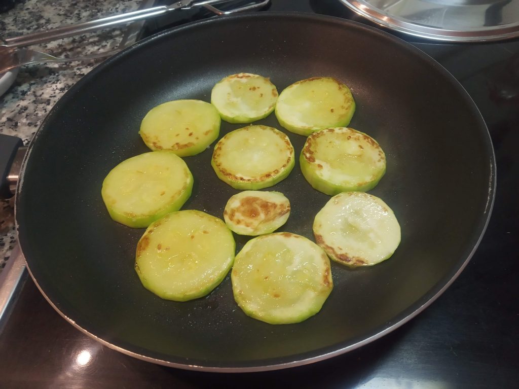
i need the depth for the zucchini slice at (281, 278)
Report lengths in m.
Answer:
The camera sees the zucchini slice at (281, 278) at a depth of 0.257m.
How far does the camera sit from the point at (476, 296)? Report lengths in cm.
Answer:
The estimated depth of the point at (476, 296) from the camera is 25.8cm.
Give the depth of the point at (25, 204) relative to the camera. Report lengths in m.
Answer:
Measured from the camera, the point at (25, 204) is 0.262m away.
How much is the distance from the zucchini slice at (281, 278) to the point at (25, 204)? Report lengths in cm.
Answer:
Measured point to point, the zucchini slice at (281, 278) and the point at (25, 204) are 14.2cm apart.
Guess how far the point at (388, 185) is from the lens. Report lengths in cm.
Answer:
The distance between the lens and the point at (388, 185) is 30.3cm.
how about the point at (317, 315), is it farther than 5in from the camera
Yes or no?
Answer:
yes
